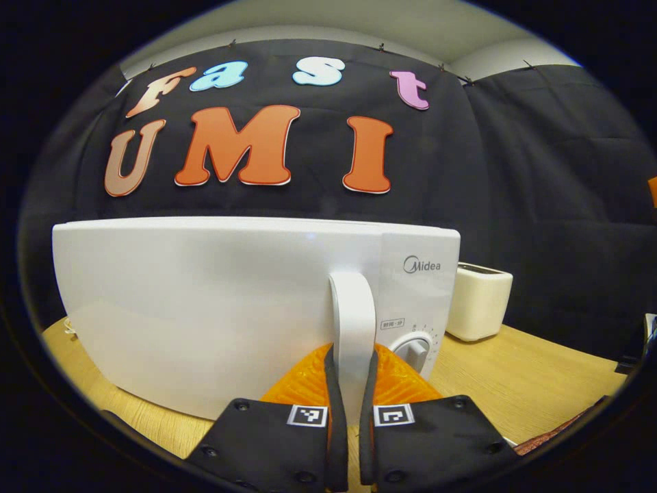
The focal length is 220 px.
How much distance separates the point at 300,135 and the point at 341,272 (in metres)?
0.609

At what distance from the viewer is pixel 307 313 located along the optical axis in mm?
131

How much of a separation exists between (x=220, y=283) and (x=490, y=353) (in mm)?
449

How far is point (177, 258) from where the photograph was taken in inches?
4.38

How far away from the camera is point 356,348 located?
108 millimetres

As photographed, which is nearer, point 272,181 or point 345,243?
point 345,243

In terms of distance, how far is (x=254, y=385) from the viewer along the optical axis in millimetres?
126

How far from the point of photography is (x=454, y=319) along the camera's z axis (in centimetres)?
36.8

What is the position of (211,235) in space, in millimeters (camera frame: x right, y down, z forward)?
(-69, -7, 116)

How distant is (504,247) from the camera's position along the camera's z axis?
57.4 cm

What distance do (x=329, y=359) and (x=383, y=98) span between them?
87.3 centimetres

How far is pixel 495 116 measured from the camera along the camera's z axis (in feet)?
1.644

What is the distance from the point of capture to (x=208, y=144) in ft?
1.752

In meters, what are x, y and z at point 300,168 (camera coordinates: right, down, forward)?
(-0.086, -0.259, 0.599)

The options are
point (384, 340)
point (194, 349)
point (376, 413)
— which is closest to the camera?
point (376, 413)

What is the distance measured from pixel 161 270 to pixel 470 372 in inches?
16.37

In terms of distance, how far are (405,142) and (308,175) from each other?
372 millimetres

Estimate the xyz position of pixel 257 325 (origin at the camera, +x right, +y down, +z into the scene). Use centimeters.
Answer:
(-4.5, 5.6, 12.5)

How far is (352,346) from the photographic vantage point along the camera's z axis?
0.108 m

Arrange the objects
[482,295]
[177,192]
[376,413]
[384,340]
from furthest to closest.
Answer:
[177,192] > [482,295] > [384,340] > [376,413]

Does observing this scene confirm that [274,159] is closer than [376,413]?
No

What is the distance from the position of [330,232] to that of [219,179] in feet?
1.891

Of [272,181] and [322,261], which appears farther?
[272,181]
